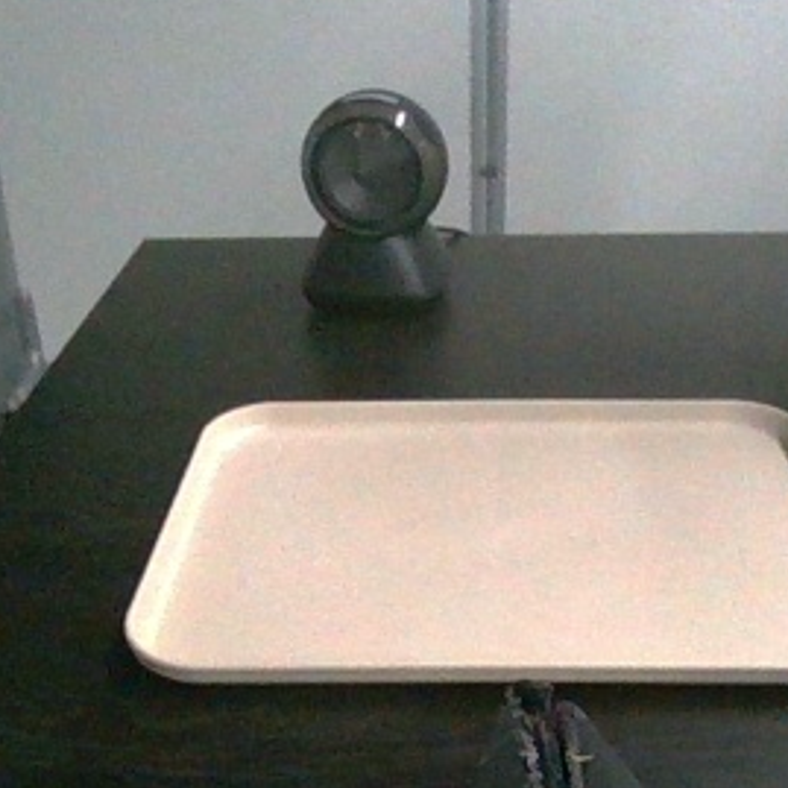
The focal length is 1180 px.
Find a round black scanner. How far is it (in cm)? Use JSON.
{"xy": [379, 197], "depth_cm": 74.3}
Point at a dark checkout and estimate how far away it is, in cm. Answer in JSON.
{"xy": [54, 619], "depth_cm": 48.4}
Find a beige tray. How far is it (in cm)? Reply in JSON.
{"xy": [522, 537], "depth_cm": 52.8}
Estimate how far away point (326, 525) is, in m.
0.542
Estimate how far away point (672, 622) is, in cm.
46.7
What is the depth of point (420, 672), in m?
0.436
